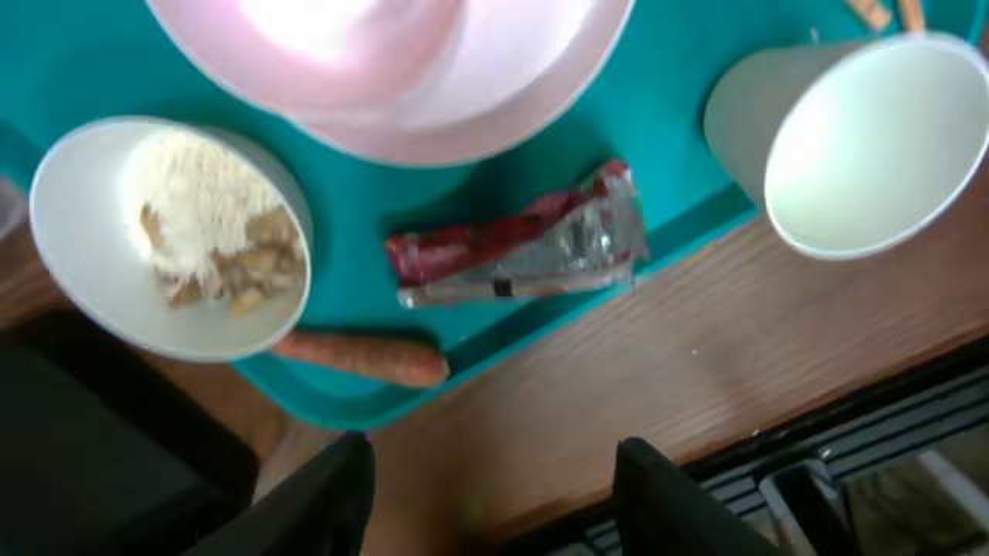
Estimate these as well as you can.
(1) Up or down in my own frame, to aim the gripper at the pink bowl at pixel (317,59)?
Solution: For pointing at the pink bowl at pixel (317,59), the required vertical shift in gripper coordinates is up.
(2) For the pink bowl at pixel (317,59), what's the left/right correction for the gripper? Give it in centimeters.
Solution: Measured sideways from the fingers, the position of the pink bowl at pixel (317,59) is 8.0 cm to the left.
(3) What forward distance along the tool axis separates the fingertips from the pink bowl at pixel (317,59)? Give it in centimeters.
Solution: Moving straight along its axis, the tool tip reaches the level of the pink bowl at pixel (317,59) after 17.4 cm.
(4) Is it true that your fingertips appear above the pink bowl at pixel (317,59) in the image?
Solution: No.
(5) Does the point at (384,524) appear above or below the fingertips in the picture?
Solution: The point at (384,524) appears below the fingertips in the picture.
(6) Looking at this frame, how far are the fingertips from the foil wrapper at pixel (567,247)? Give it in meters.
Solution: The straight-line distance between the gripper tips and the foil wrapper at pixel (567,247) is 0.147 m.
